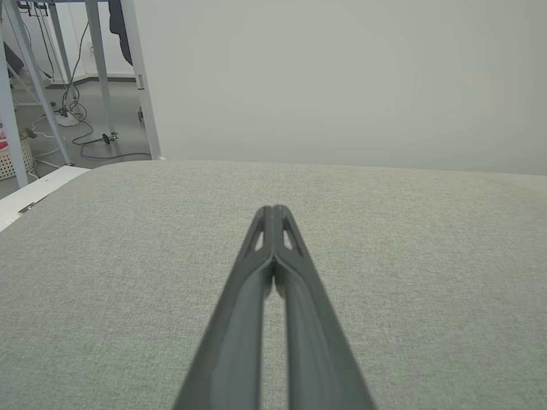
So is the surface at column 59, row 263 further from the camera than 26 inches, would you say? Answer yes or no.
no
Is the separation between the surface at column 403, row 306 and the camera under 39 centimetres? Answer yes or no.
yes
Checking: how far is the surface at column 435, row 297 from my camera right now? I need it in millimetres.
248
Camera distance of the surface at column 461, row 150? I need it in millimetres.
674
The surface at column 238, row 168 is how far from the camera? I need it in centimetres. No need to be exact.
46
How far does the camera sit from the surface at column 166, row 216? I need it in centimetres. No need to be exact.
33
